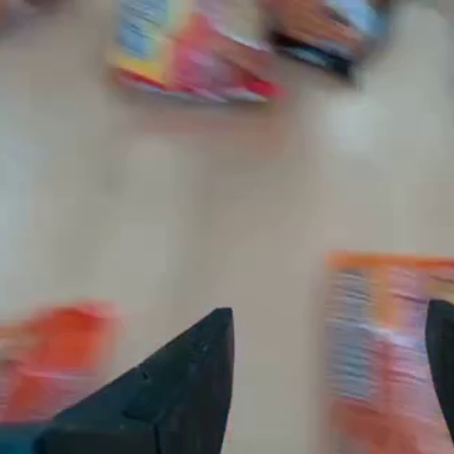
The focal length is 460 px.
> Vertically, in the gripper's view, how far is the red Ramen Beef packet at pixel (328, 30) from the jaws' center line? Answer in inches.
Up: 3.7 in.
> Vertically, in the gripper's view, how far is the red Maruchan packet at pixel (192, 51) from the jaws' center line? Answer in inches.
Up: 3.0 in.
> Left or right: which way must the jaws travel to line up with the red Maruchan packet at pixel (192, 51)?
Left.
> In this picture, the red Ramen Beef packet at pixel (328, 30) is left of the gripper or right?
Right.
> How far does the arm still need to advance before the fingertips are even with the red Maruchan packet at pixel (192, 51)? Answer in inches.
9.6 in.
